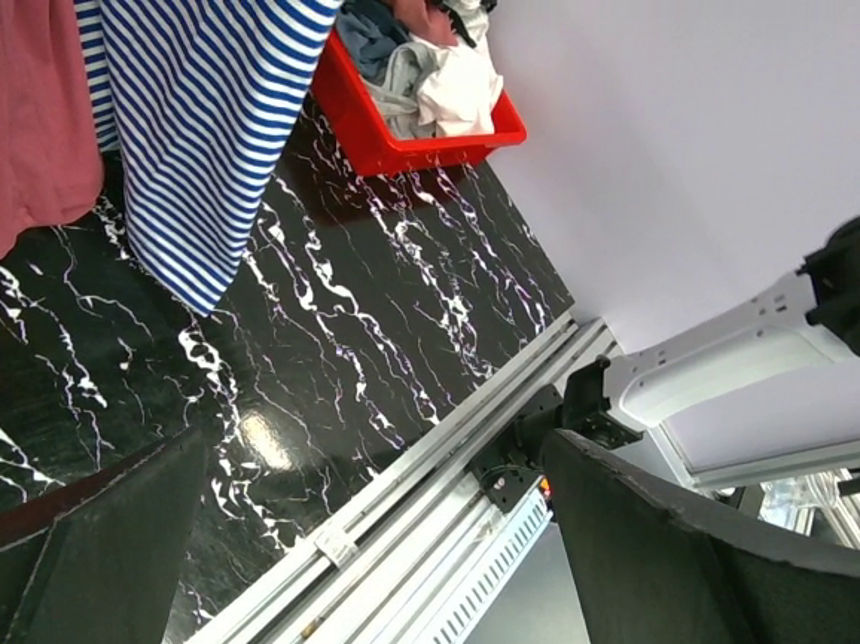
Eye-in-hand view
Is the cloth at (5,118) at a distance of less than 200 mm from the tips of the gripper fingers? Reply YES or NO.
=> NO
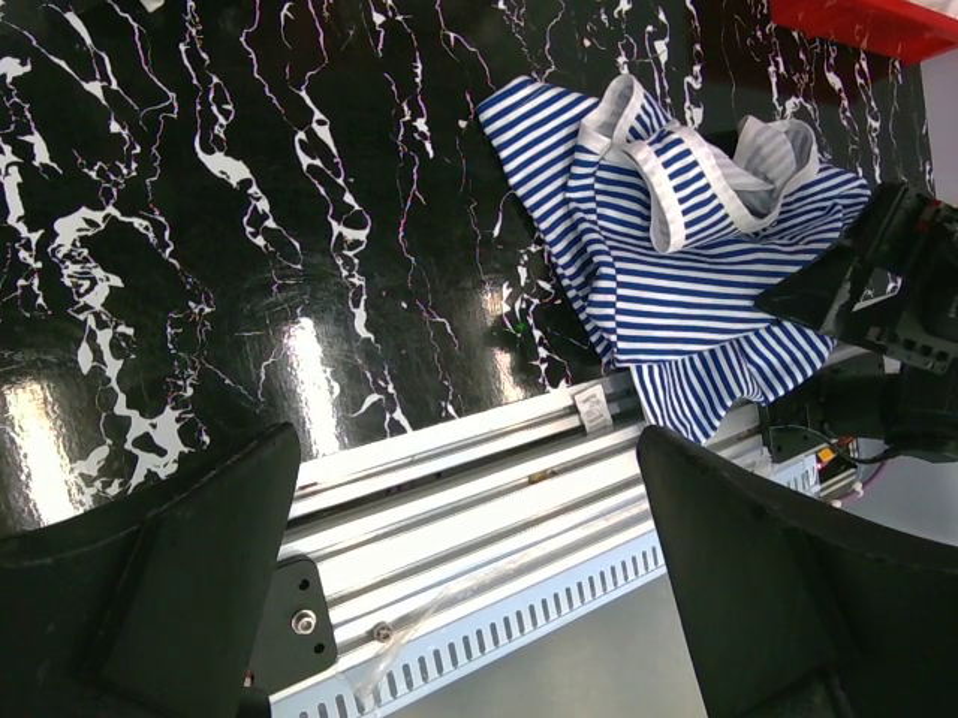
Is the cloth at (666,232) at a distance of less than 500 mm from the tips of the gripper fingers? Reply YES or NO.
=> YES
